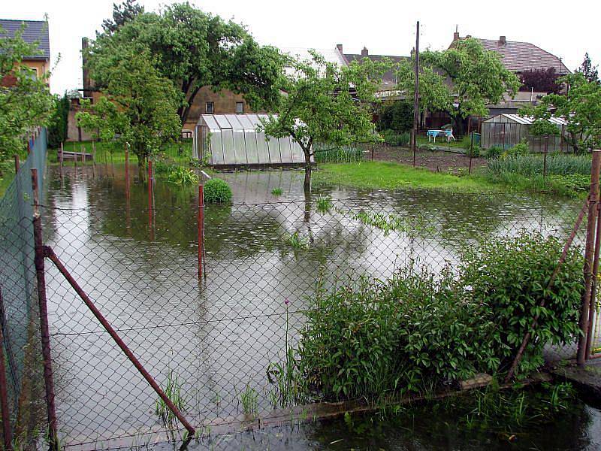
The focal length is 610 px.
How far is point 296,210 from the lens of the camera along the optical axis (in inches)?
612

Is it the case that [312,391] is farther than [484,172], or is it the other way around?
[484,172]

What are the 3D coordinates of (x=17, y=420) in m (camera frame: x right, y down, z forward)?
(-2.03, 1.40, 4.35)

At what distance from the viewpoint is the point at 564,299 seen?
15.8 ft

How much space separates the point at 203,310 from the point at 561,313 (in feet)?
13.8

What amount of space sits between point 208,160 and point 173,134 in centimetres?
484

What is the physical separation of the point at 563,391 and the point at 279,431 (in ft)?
7.61

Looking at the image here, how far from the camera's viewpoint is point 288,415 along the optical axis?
14.8 feet

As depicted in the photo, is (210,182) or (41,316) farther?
(210,182)

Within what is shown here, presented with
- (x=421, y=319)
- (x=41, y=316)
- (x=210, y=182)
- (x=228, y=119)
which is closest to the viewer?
(x=41, y=316)

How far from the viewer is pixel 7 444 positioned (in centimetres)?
370

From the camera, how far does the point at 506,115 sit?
107 feet

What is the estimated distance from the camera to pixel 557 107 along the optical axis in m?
23.9

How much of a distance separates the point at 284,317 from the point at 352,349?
2576mm

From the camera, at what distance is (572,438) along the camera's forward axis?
4348mm

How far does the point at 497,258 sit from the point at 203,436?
8.93 ft

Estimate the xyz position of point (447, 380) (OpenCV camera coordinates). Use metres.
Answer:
(1.20, 1.27, 4.96)

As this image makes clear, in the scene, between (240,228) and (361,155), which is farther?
(361,155)

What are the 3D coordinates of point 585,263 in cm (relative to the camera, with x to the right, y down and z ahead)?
(235, 31, 500)

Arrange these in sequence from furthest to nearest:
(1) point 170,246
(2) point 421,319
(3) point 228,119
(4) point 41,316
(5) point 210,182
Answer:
1. (3) point 228,119
2. (5) point 210,182
3. (1) point 170,246
4. (2) point 421,319
5. (4) point 41,316

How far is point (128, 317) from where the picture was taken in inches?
279

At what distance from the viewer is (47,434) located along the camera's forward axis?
4133 millimetres

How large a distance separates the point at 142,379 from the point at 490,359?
9.71 ft
